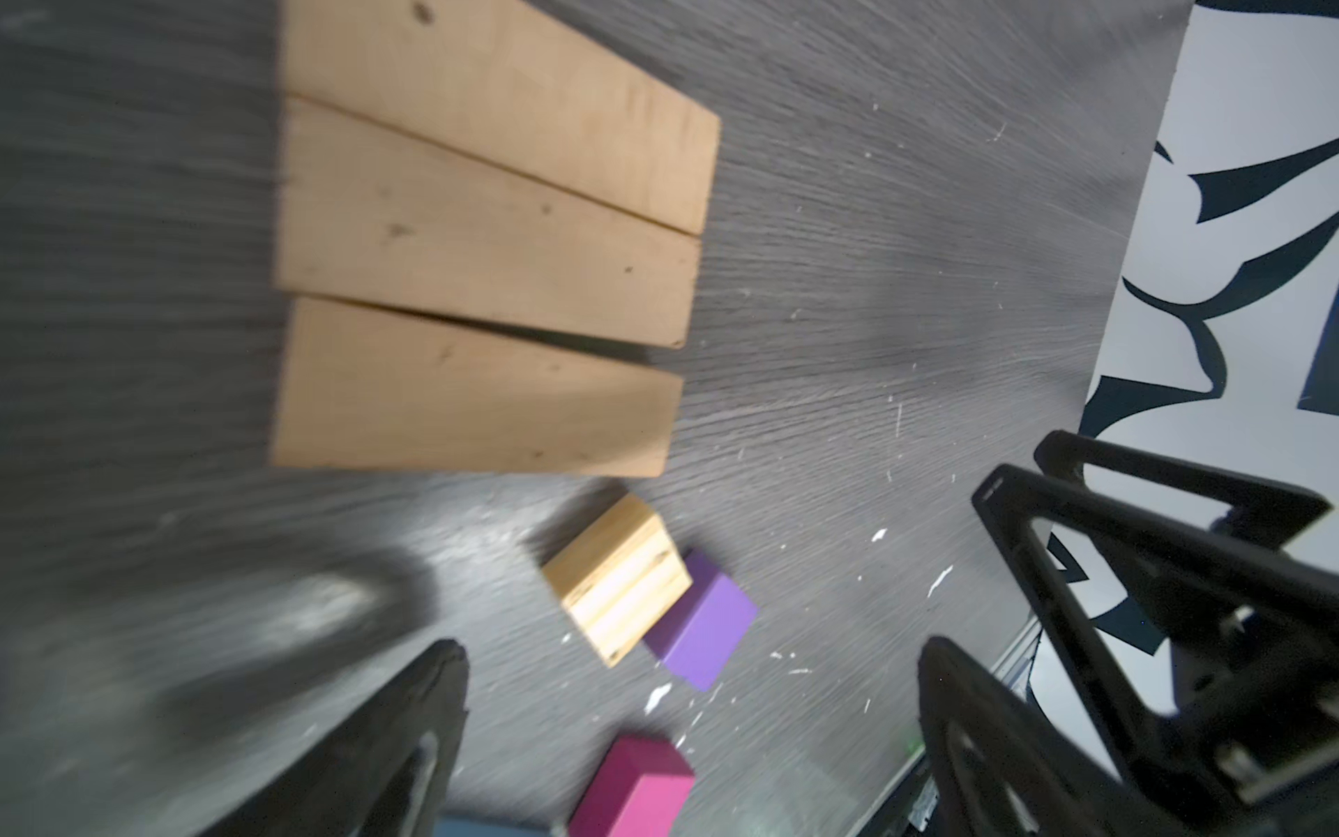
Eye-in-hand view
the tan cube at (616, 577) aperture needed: 3 centimeters.
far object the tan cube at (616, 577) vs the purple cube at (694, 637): The purple cube.
